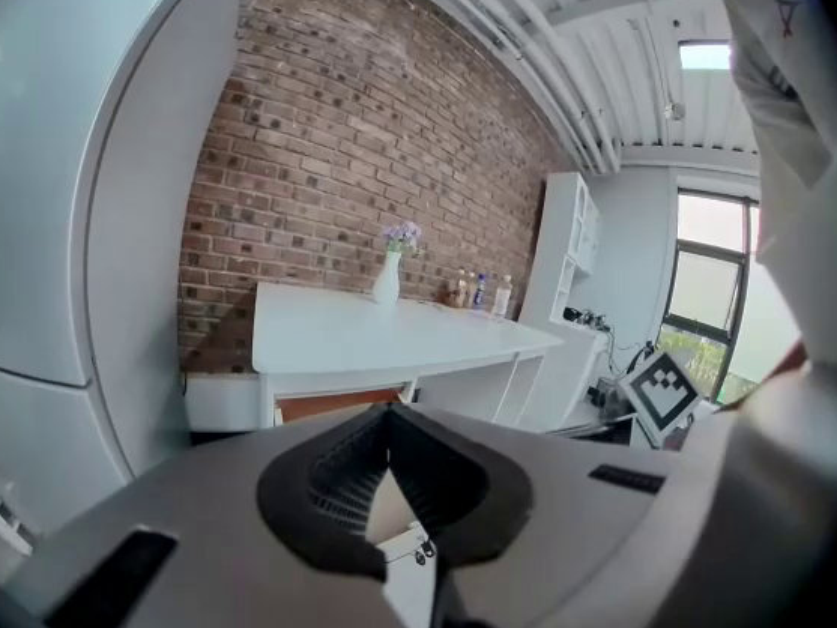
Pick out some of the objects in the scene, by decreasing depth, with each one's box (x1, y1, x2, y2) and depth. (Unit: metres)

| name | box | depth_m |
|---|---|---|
| white shelf cabinet | [518, 173, 606, 433] | 1.400 |
| small bottle | [452, 269, 467, 308] | 1.179 |
| small bottle | [491, 273, 512, 319] | 1.009 |
| white vase | [371, 251, 401, 305] | 0.857 |
| purple flower bouquet | [383, 221, 422, 254] | 0.816 |

